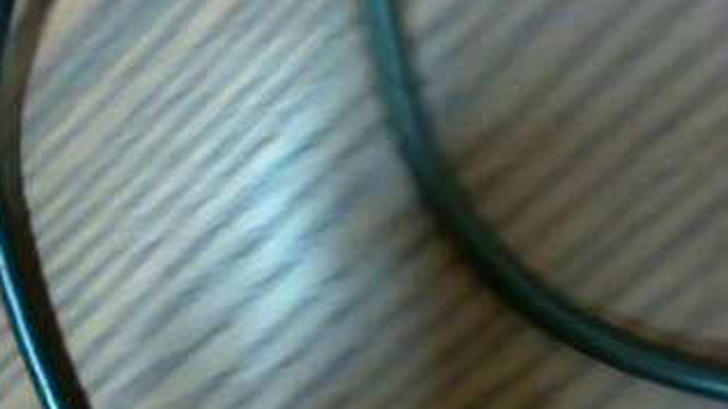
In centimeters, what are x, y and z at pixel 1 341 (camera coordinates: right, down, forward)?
(-5.2, 1.9, 9.9)

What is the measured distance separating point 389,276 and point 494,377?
0.70 inches

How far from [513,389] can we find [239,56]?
5.4cm

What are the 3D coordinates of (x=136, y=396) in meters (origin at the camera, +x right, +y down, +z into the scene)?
(-0.031, 0.026, 0.097)

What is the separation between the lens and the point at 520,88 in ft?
0.307

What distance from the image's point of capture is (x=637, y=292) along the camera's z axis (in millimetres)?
92

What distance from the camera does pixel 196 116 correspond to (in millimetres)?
97

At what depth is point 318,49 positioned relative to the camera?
9.6 centimetres

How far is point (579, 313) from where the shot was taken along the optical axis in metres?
0.091

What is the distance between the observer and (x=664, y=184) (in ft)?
0.301

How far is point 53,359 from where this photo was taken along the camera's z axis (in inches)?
3.81

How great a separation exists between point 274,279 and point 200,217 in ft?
0.042

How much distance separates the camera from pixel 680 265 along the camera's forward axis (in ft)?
0.300

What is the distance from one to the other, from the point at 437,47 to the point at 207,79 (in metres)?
0.029

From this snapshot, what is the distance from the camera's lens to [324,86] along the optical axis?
96mm

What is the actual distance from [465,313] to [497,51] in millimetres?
32

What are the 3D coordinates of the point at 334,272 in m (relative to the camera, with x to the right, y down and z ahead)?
(-0.004, 0.009, 0.095)
